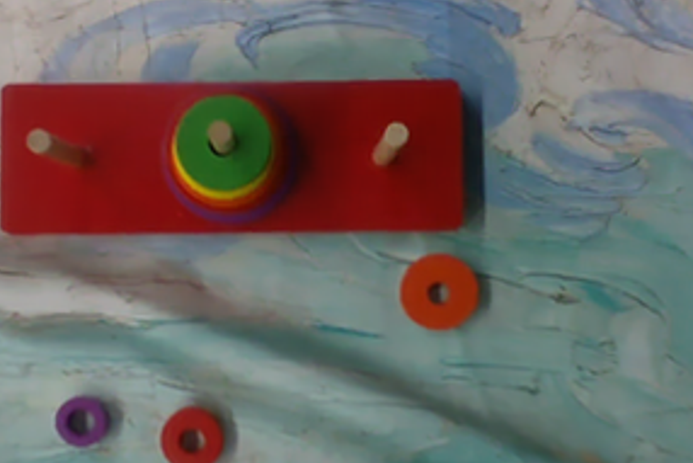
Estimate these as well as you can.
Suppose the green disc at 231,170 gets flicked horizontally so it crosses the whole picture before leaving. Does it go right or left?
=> Right
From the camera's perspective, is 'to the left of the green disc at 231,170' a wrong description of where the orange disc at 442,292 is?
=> Yes
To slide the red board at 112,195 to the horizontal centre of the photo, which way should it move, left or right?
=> Right
